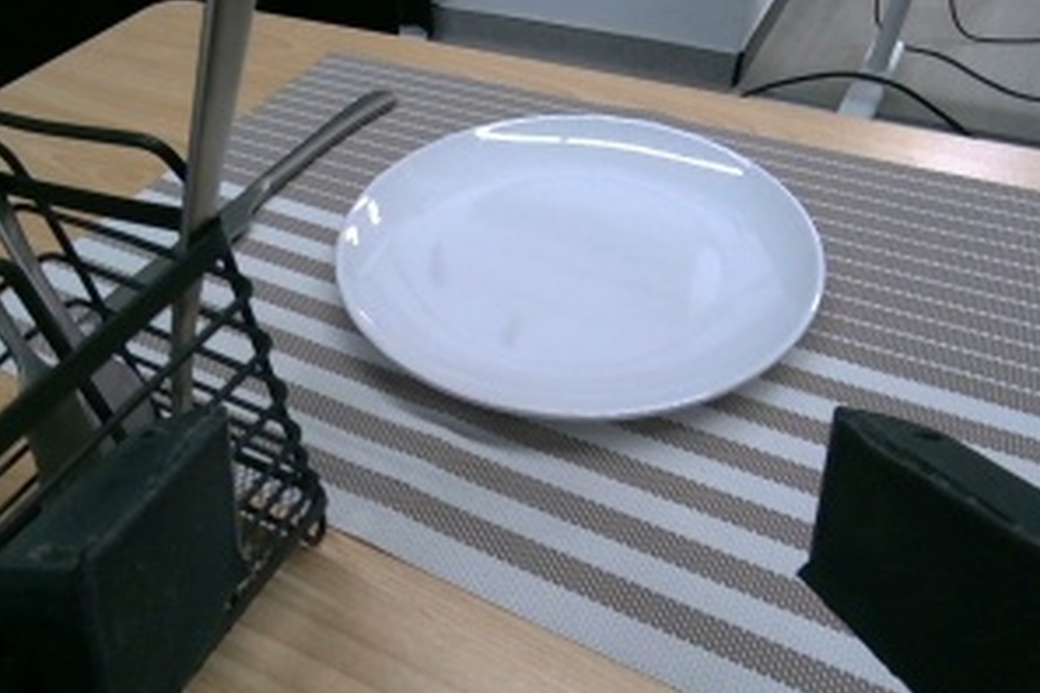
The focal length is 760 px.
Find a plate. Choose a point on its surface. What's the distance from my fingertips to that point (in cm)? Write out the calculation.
Where the fingertips would meet: at (517, 449), depth ≈ 11.2 cm
Plate: at (583, 257), depth ≈ 33.6 cm
Ahead = object depth − fingertip depth = 33.6 − 11.2 = 22.4 cm
Right of the fingertips ≈ 4.7 cm
Down from the fingertips ≈ -7.2 cm
Total distance = √(ahead² + right² + down²) = √(22.4² + 4.7² + (-7.2)²) = 24.0 cm
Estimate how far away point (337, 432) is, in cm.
28.3
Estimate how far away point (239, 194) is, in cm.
39.5
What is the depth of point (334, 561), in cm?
24.9
